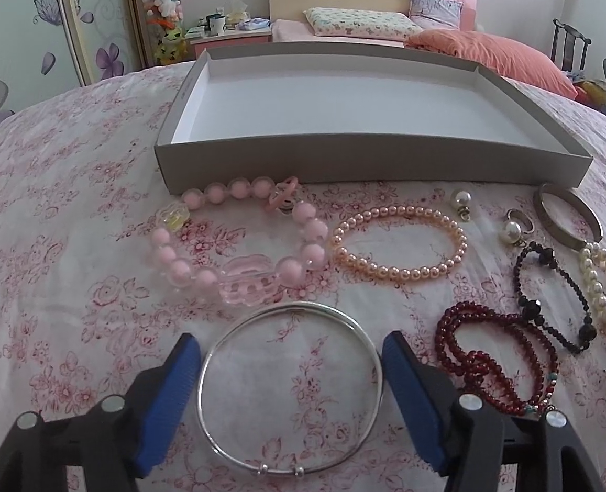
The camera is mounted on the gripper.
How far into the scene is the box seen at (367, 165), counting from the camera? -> approx. 176 mm
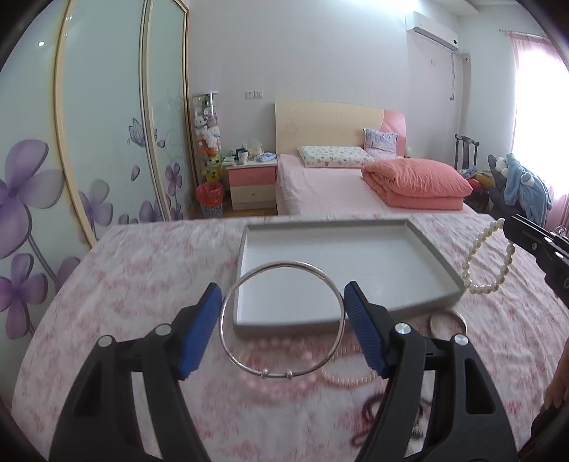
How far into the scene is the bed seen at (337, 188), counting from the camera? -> approx. 1415 mm
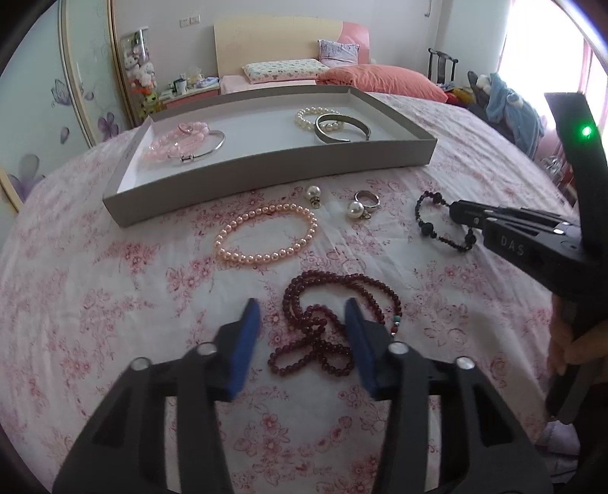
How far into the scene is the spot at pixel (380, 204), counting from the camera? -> approx. 183 mm
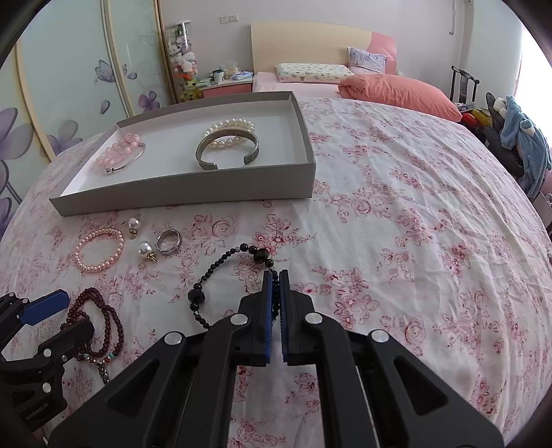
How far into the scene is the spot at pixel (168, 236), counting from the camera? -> approx. 155 mm
